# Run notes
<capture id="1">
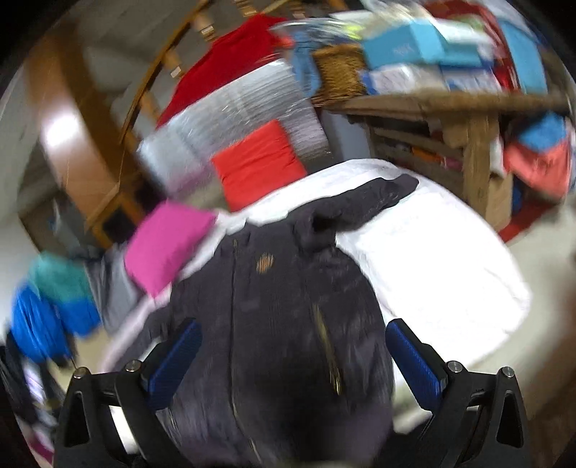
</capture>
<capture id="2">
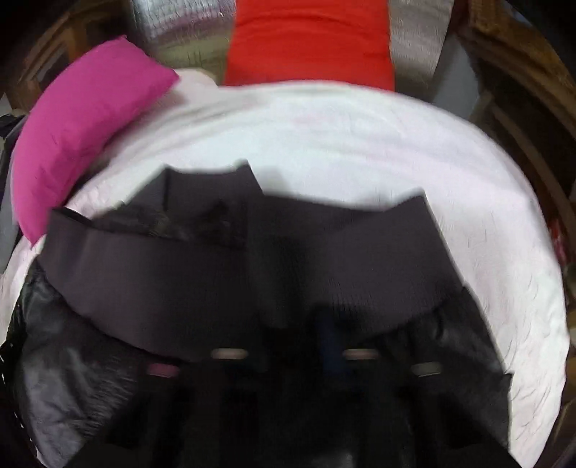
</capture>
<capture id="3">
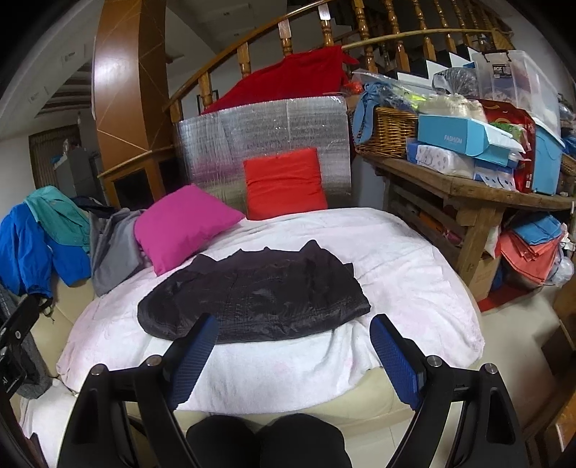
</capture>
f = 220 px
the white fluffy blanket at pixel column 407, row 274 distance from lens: 54.2cm
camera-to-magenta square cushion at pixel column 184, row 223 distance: 72.7cm
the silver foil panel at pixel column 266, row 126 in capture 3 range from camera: 104.8cm
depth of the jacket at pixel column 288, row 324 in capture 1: 35.1cm
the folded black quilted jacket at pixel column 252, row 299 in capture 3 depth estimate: 43.9cm
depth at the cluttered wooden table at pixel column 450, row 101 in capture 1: 29.5cm
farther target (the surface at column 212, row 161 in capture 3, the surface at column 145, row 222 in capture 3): the surface at column 212, row 161 in capture 3
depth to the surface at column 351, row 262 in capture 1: 38.5cm
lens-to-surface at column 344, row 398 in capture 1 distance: 24.1cm
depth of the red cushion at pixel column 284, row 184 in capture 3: 106.7cm
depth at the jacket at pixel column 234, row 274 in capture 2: 11.6cm
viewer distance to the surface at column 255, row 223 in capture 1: 68.9cm
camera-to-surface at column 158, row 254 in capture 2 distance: 11.9cm
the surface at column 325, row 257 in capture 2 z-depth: 12.4cm
